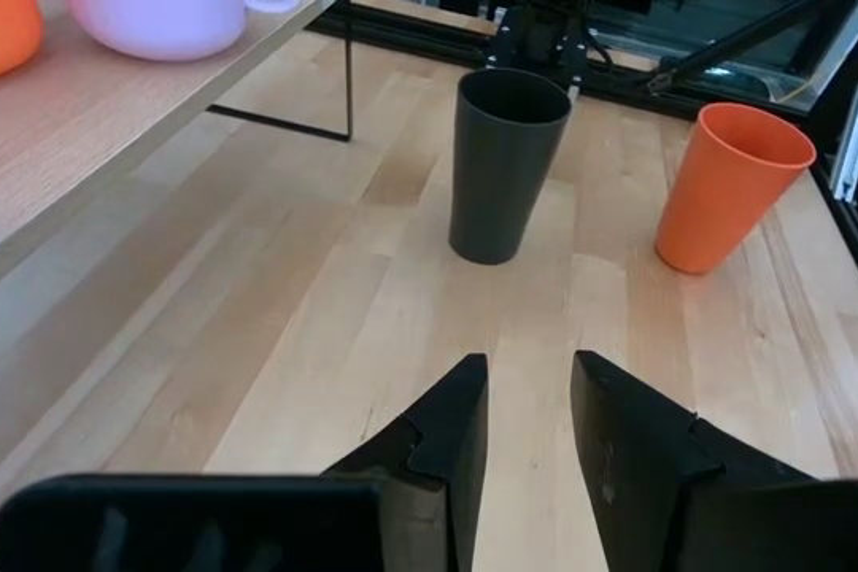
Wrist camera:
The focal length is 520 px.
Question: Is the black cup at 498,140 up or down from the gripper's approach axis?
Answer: Up

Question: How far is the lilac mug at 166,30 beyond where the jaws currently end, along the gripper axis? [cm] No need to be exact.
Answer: 18 cm

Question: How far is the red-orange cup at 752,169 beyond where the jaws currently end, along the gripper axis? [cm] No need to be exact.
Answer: 26 cm

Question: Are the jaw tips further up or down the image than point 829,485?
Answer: Up

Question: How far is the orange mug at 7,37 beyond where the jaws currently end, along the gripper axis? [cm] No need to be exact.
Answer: 15 cm

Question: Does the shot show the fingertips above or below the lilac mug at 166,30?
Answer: Below

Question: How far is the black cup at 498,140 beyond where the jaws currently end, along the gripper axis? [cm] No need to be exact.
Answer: 24 cm

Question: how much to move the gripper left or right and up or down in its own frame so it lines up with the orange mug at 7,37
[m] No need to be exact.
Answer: Left by 0.21 m, then up by 0.08 m

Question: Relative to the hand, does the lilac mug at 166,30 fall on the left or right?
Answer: Left

